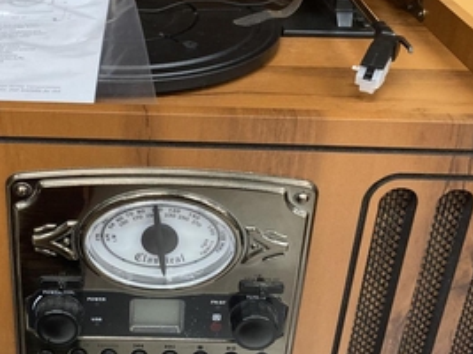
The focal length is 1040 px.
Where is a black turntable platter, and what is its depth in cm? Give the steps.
Position in the image: (201, 30)
Edge pixels: (139, 13), (275, 50)
Apparent size = √((275 - 139)² + (50 - 13)²) = 141 px
Real size ≈ 8.8 cm
Depth = focal length · real size / apparent size = 1040 · 8.8 / 141 = 64.9 cm
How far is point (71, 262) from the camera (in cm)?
57.2
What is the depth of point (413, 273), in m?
0.573
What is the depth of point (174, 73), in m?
0.598
